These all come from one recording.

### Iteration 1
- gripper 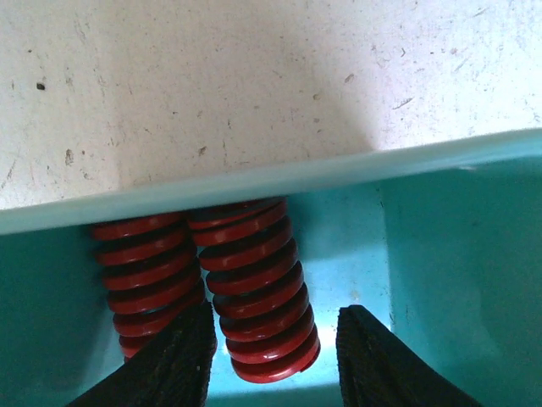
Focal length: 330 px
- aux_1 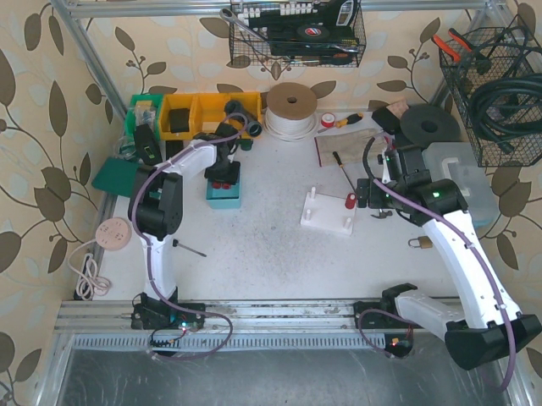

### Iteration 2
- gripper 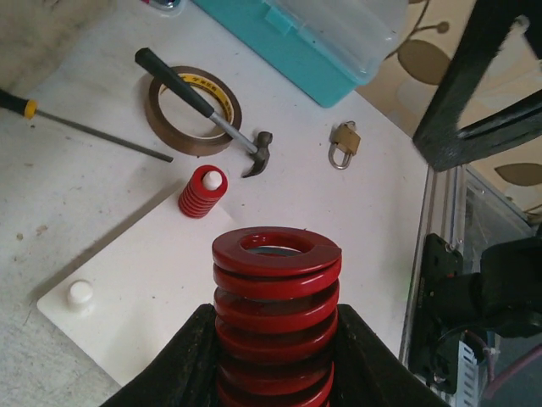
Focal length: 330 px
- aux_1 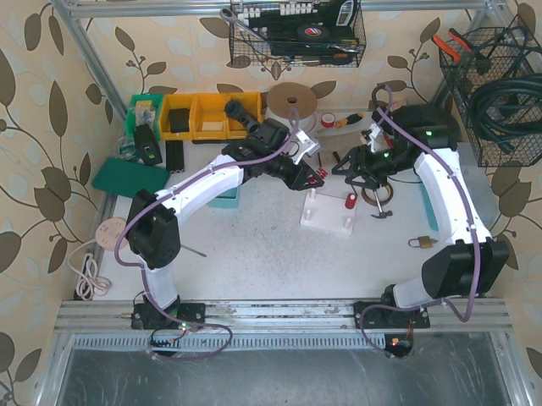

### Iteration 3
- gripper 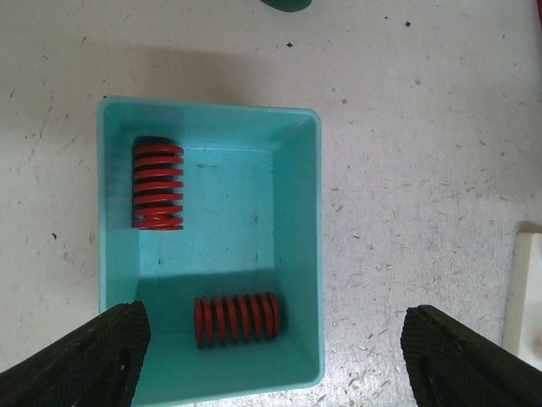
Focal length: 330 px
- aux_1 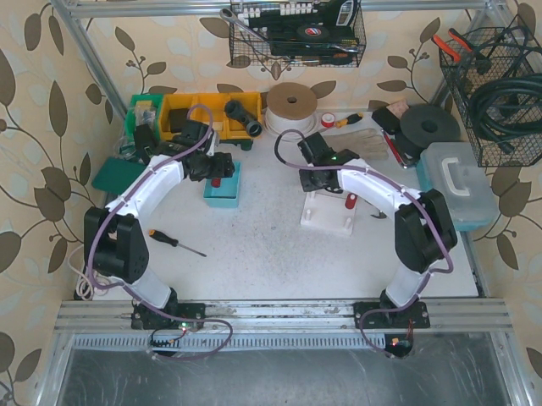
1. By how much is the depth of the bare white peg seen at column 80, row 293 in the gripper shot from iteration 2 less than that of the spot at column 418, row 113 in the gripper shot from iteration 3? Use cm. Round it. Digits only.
8
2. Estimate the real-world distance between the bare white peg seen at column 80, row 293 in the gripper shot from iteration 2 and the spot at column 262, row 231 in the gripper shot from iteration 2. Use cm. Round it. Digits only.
15
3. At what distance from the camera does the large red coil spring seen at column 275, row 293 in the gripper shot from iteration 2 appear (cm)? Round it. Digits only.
7
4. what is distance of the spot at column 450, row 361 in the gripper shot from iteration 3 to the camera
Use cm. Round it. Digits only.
8
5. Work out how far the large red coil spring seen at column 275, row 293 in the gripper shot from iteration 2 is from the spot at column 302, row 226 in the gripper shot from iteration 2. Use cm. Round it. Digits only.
31
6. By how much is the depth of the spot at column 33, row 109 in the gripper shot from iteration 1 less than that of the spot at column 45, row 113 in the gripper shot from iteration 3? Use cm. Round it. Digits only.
9
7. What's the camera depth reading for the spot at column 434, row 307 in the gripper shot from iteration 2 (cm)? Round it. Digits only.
40
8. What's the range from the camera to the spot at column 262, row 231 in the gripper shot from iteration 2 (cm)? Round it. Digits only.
10
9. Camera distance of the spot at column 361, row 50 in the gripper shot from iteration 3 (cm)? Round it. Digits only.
26
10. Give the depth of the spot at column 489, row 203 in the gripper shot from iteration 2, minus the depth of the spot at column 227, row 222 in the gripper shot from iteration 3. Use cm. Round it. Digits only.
39
